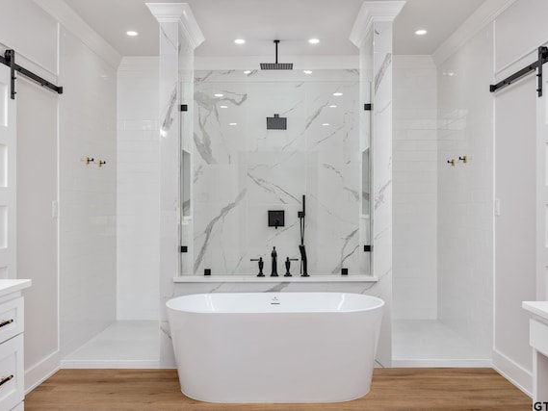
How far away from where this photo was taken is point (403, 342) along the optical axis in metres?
4.10

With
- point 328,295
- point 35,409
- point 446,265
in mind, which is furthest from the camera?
point 446,265

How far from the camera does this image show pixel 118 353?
3.84m

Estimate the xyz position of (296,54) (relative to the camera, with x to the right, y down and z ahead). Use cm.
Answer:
(22, -150, 472)

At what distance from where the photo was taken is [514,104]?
3.31 m

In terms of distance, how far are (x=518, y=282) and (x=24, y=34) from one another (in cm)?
372

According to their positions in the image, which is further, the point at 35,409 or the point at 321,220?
the point at 321,220

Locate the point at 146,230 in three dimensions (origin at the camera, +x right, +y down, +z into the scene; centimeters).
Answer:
(-132, 26, 496)

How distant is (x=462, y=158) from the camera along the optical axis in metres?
4.22

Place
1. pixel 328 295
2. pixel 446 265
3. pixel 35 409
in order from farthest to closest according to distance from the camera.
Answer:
1. pixel 446 265
2. pixel 328 295
3. pixel 35 409

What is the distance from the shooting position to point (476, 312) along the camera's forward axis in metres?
3.96

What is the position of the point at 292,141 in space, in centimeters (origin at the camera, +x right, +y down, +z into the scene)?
(16, -56, 422)

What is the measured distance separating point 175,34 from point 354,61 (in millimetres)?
1720

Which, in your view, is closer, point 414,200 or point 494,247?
point 494,247

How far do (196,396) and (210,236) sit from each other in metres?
1.39

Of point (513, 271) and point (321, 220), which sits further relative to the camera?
point (321, 220)

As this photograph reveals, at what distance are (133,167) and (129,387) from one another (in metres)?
2.42

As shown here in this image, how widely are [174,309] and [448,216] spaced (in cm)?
287

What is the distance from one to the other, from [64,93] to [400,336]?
11.5 ft

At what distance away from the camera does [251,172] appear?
13.7ft

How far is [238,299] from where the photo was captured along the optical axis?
141 inches

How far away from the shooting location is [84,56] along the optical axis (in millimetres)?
4139

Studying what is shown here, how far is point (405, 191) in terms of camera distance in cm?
492
